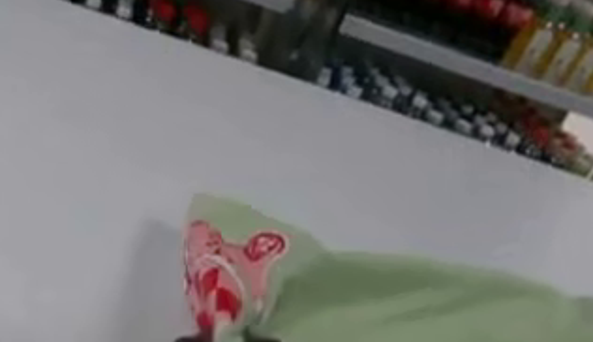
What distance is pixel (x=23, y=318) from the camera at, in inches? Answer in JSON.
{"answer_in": 8.0}
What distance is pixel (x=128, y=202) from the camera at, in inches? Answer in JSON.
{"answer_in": 11.6}
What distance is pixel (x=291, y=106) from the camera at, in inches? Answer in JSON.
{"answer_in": 20.5}
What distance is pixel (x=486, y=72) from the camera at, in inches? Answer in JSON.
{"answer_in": 59.6}
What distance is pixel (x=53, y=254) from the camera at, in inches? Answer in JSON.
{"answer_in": 9.4}
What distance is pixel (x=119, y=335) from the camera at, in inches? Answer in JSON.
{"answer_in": 8.6}
